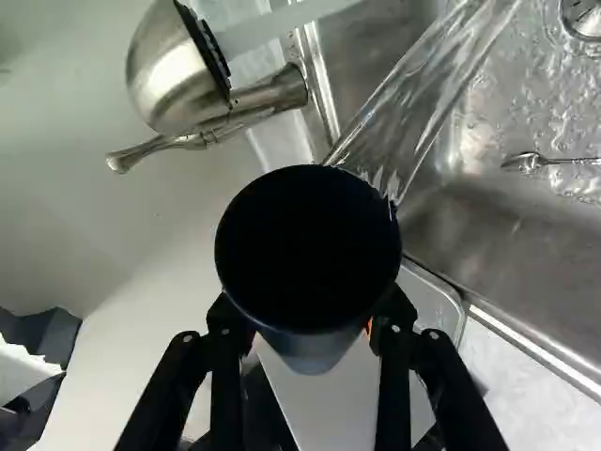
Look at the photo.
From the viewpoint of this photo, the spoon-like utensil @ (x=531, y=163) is 32.9 cm away.
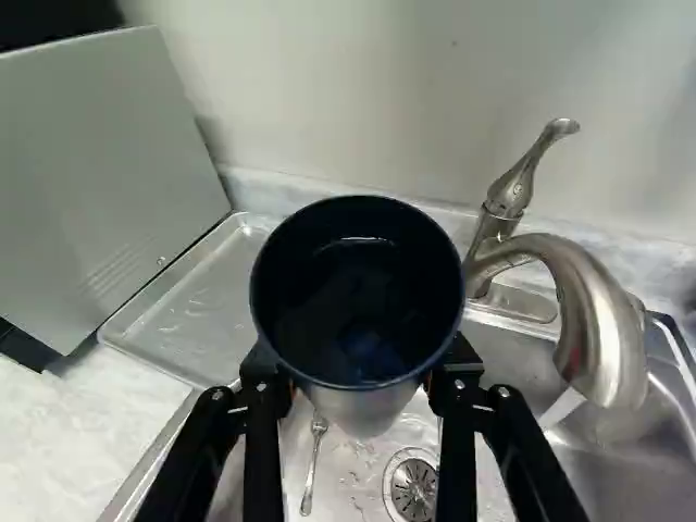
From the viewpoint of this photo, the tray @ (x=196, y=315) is 40.2 cm away.
